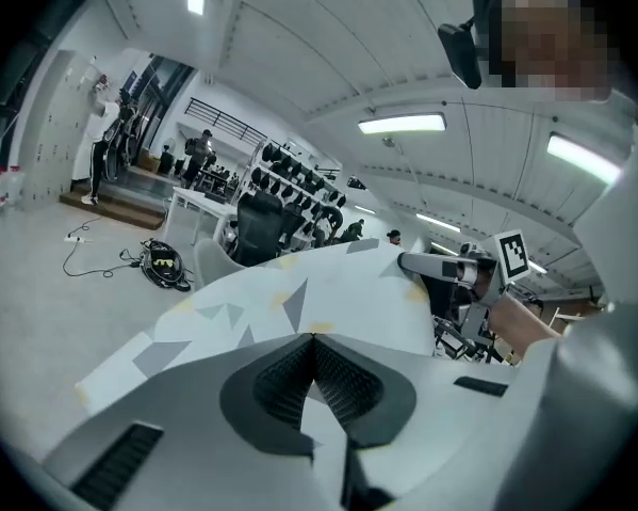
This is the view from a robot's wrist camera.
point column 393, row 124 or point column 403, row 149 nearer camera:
point column 393, row 124
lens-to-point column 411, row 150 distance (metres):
2.22
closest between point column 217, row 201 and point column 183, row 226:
point column 217, row 201
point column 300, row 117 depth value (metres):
2.55
